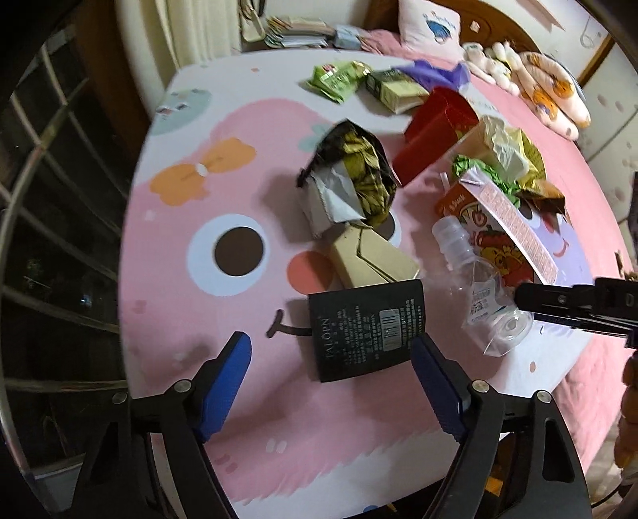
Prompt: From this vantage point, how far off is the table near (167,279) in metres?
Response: 0.168

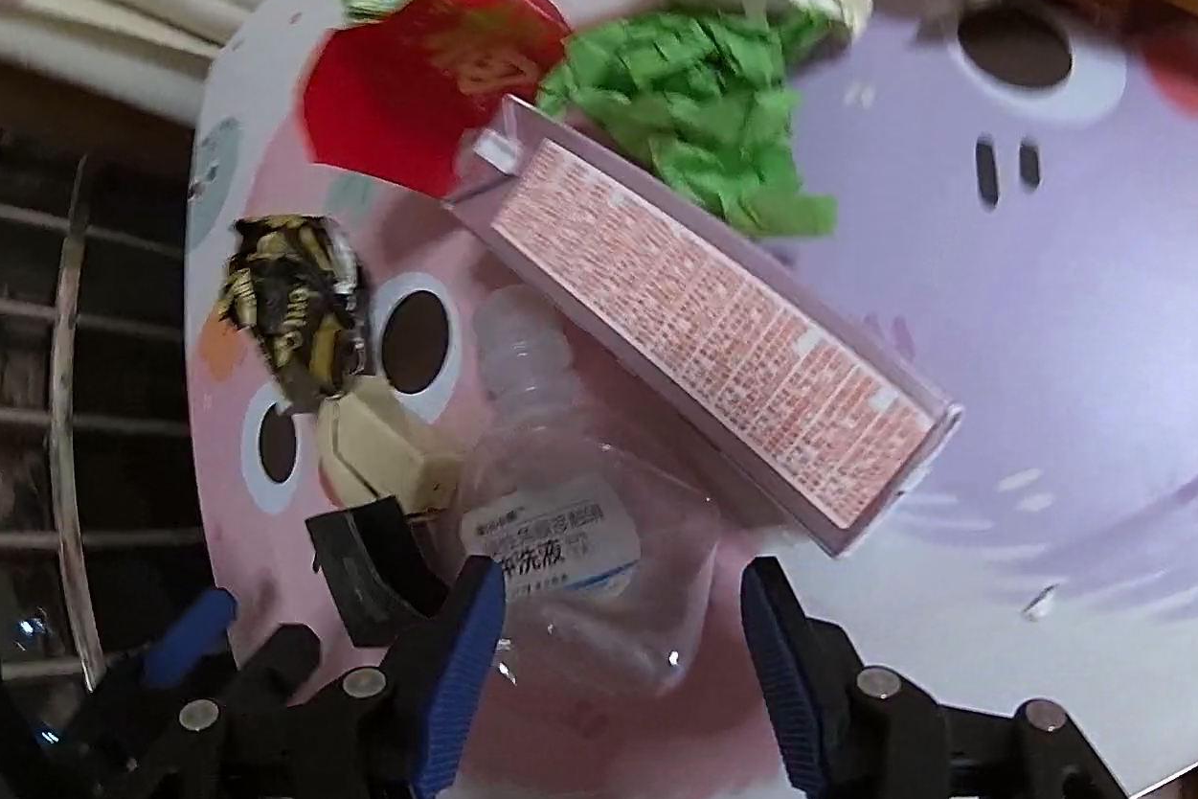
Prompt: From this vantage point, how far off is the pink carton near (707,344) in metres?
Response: 0.108

